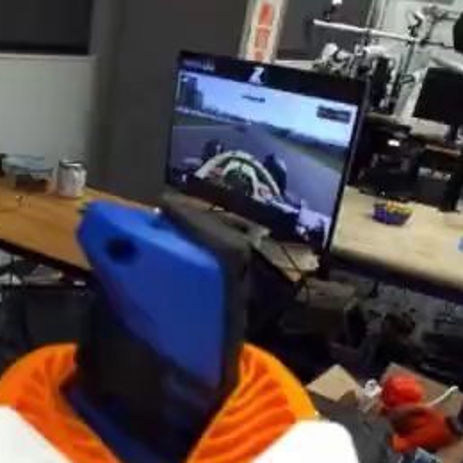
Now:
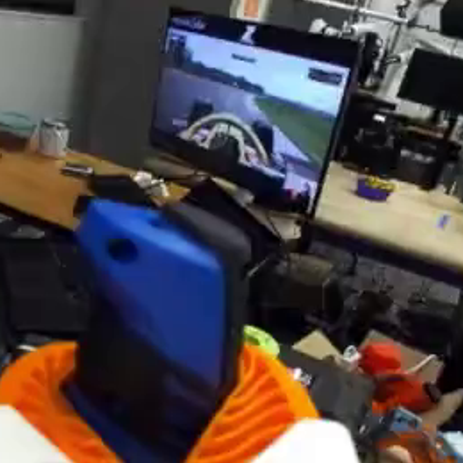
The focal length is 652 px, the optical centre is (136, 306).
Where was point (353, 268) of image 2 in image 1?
[375, 291]
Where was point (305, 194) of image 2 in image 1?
[319, 230]
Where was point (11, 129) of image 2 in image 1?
[29, 171]
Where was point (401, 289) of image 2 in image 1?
[425, 311]
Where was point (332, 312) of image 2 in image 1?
[355, 337]
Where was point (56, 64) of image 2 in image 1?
[72, 103]
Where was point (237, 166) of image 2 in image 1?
[251, 202]
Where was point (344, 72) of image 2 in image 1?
[352, 109]
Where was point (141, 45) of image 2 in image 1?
[154, 82]
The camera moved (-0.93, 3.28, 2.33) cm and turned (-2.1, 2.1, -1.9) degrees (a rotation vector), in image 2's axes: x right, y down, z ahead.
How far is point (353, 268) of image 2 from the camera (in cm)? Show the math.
Match in image 1: (375, 291)
Lens distortion: small
Corrected for the turn = (375, 291) rotated by (2.1, -2.1, 1.9) degrees = (349, 275)
Parallax in y = 275 - 268 = 7 px, too small to triangulate
Estimated depth ≈ 319.7 cm
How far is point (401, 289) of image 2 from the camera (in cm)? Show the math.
Match in image 1: (425, 311)
Lens distortion: small
Corrected for the turn = (425, 311) rotated by (2.1, -2.1, 1.9) degrees = (397, 296)
Parallax in y = 296 - 289 = 7 px, too small to triangulate
Estimated depth ≈ 312.8 cm
